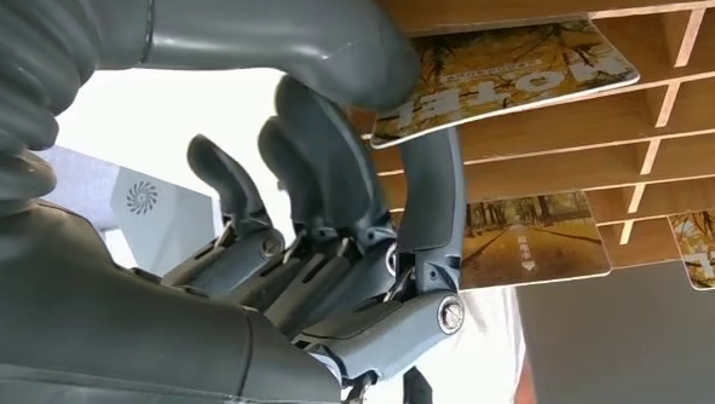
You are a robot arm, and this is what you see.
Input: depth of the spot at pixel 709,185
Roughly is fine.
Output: ~19 centimetres
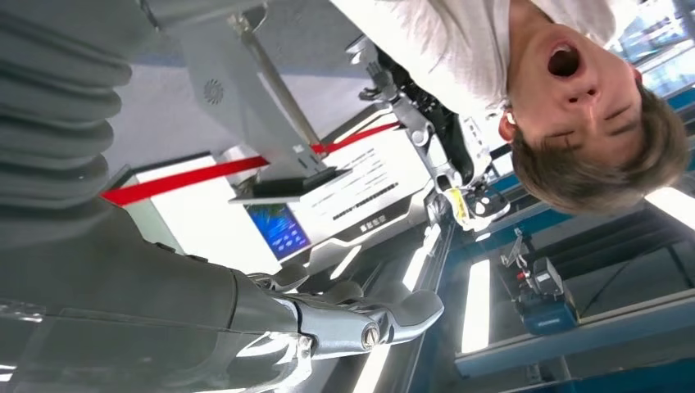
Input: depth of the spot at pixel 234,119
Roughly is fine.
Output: ~139 centimetres
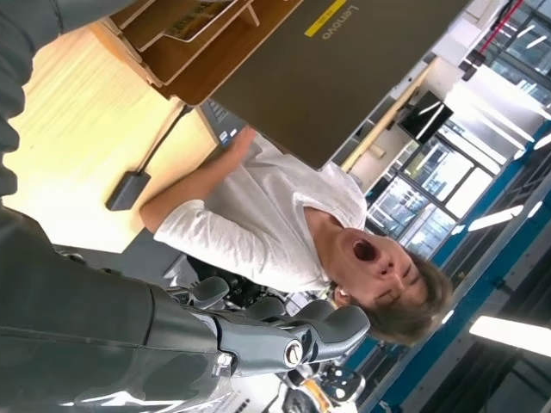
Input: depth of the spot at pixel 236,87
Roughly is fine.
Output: ~45 centimetres
